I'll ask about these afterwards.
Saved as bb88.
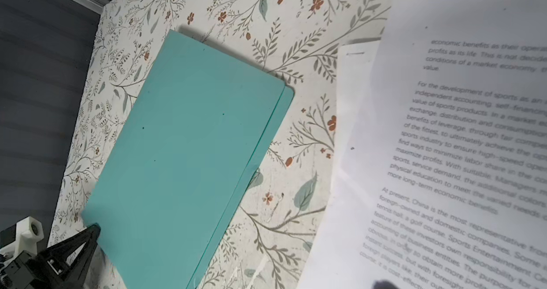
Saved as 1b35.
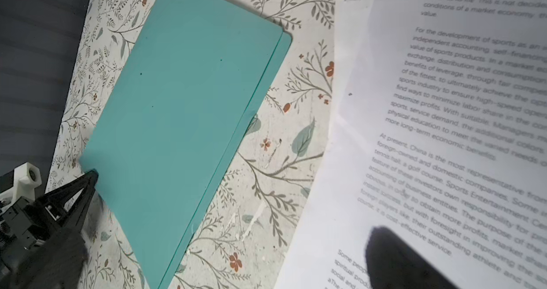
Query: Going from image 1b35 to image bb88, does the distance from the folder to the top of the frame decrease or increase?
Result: increase
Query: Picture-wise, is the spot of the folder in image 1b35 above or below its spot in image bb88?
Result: above
